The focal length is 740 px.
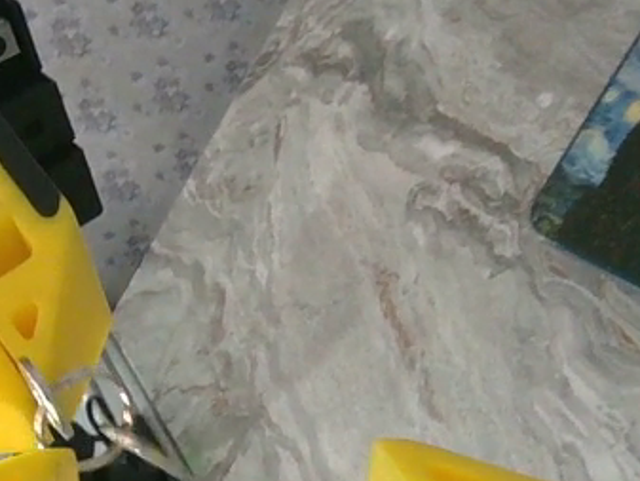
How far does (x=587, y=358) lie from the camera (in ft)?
1.31

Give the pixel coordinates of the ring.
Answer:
(80, 430)

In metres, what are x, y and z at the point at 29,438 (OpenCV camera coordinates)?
(-0.050, 0.034, 0.125)

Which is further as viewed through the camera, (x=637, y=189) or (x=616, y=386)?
(x=616, y=386)

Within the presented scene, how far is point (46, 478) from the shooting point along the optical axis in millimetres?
79

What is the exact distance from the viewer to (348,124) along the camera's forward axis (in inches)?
23.99

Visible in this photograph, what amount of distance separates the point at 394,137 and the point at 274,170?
13.8cm

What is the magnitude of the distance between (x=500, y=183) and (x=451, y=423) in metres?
0.15

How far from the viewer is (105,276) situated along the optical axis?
84.1cm

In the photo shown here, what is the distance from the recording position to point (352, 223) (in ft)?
1.84

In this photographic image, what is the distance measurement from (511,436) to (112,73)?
0.55 metres

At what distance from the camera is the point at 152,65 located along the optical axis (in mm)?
780

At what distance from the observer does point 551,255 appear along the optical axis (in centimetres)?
43.6

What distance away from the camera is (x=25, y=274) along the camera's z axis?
12.9 centimetres

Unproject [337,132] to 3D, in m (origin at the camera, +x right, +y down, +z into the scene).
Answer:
(0.013, -0.090, 0.617)

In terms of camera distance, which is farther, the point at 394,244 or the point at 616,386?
the point at 394,244

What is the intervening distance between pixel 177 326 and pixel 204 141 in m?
0.25

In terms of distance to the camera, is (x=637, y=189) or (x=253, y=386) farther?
(x=253, y=386)
